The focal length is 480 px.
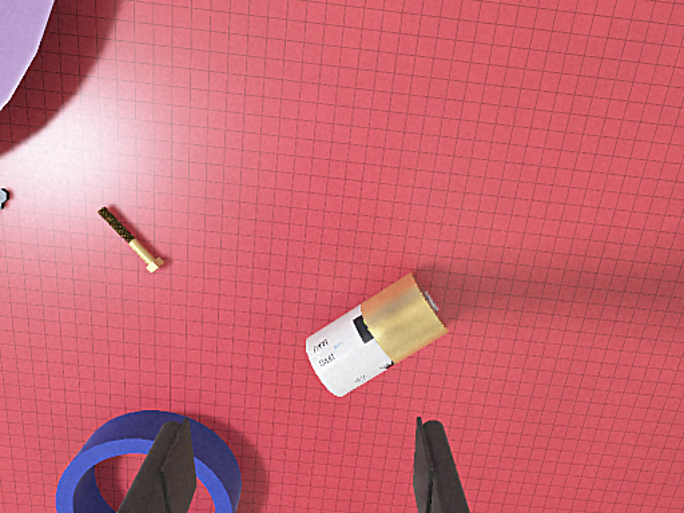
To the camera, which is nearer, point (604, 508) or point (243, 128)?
point (243, 128)

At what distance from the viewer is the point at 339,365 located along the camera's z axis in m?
0.22

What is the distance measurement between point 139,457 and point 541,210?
0.838 ft

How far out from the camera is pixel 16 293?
24.5 cm

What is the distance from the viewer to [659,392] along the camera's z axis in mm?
261

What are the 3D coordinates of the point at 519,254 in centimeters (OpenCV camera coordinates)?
(8.7, -0.1, 23.8)

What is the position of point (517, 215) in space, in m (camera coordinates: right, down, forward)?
(0.085, -0.020, 0.232)

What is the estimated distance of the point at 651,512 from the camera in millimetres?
286

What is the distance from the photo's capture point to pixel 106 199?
231 millimetres

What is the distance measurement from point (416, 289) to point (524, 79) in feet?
0.34

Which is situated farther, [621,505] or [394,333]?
[621,505]

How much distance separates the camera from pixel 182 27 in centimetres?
20.8

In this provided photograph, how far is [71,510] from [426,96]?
0.28m

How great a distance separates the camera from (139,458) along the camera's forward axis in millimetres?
275

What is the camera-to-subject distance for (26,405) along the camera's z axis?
10.43 inches

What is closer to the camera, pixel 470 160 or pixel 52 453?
pixel 470 160

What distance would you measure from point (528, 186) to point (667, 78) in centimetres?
7.4
